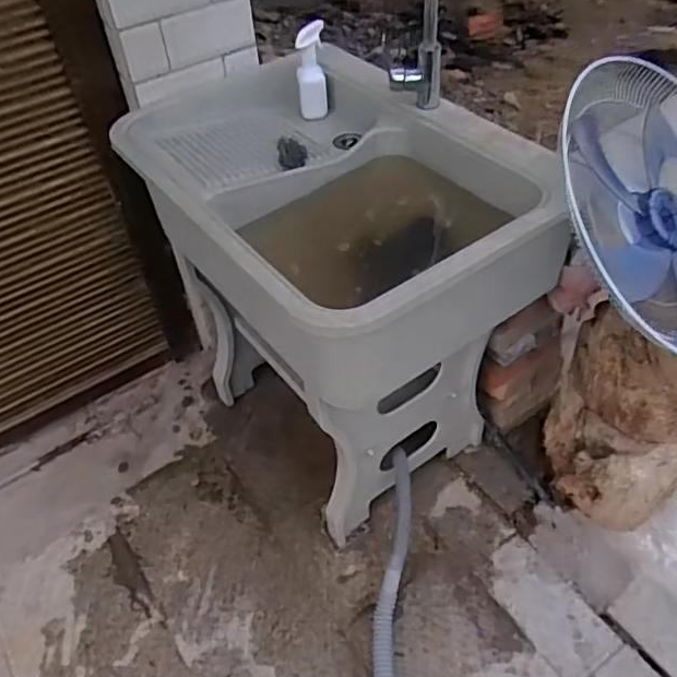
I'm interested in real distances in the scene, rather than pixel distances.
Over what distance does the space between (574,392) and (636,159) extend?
51.5 cm

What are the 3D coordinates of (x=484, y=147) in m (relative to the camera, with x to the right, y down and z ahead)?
(0.245, -0.320, 1.083)

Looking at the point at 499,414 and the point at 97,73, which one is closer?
the point at 97,73

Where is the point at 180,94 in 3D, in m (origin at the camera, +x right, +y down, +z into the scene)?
(-0.303, -0.469, 1.240)

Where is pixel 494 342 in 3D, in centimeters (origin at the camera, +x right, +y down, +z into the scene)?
(31.2, 0.8, 129.3)

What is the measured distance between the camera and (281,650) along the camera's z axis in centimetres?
128.7

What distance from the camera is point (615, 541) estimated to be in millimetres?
1372

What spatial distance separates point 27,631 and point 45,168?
929 millimetres

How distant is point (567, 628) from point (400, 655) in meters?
0.338

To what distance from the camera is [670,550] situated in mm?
1356

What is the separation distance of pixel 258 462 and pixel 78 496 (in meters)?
0.426

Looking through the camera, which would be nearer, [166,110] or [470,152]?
[470,152]

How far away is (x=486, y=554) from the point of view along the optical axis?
4.556 feet

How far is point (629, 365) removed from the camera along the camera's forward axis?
1.113m

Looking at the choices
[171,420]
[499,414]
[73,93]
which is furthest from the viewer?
[171,420]

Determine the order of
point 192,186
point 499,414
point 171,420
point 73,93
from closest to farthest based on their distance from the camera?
point 192,186 → point 73,93 → point 499,414 → point 171,420

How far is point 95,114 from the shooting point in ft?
4.143

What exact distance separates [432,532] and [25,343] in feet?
3.464

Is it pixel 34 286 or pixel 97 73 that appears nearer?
pixel 97 73

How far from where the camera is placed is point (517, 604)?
1.313 metres

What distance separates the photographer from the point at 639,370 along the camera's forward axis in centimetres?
109.6

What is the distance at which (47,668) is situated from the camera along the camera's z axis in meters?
1.261

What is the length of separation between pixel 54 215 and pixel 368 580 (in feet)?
3.352
